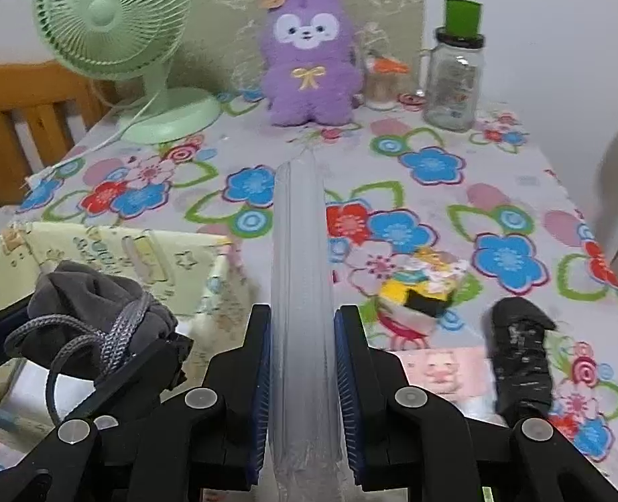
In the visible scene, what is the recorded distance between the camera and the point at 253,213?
43.2 centimetres

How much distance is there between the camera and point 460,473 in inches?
2.37

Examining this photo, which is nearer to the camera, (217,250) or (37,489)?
(37,489)

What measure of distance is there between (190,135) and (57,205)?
0.714 ft

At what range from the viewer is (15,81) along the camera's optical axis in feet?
2.065

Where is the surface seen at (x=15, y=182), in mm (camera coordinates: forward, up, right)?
(813, 151, -715)

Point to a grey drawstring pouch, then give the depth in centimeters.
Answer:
[92, 305], 13.1 centimeters

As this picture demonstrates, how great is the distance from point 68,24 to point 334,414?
0.528 meters

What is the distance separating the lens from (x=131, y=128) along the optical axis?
1.853 ft

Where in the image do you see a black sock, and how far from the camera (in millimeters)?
[524, 359], 261 millimeters

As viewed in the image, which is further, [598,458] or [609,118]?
[609,118]

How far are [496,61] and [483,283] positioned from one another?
47.2 centimetres

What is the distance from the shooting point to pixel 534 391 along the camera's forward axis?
0.237 meters

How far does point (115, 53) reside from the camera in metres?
0.431

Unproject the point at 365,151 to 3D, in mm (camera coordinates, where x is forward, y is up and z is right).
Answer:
(519, 128, 73)

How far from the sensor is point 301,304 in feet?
0.382

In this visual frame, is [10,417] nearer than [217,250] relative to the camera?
Yes

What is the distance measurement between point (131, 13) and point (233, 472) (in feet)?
1.630

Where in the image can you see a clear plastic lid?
[299,292]

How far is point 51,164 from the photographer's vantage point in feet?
2.537

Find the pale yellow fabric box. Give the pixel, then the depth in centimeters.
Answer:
(145,252), 27.2 centimeters
